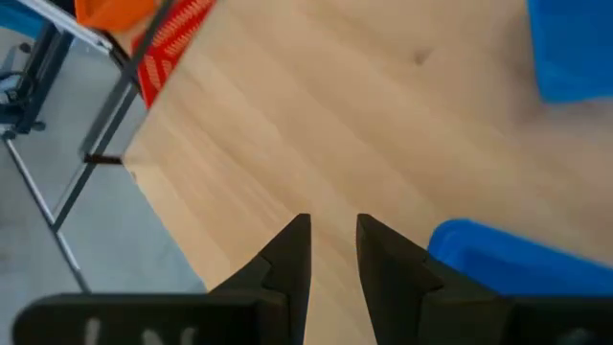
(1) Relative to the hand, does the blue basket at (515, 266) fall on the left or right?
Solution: Right.
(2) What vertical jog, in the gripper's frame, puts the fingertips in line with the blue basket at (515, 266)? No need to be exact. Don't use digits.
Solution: Down: four centimetres.
